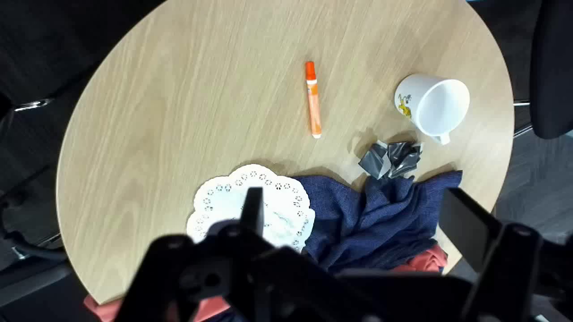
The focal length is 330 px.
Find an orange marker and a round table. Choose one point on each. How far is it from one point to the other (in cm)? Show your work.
Orange marker: at (313, 104), depth ~ 54.3 cm
Round table: at (147, 116), depth ~ 49.9 cm
Gap in the image plane ~ 25.6 cm
Depth gap = 54.3 - 49.9 = 4.4 cm
Distance = sqrt(gap in the image plane**2 + depth gap**2) = sqrt(25.6**2 + 4.4**2) = 26.0 cm
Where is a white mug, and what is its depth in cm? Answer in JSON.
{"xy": [414, 99], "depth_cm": 52.3}
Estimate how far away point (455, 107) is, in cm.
55.2
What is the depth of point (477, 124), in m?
0.68
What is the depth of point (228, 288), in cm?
11.7
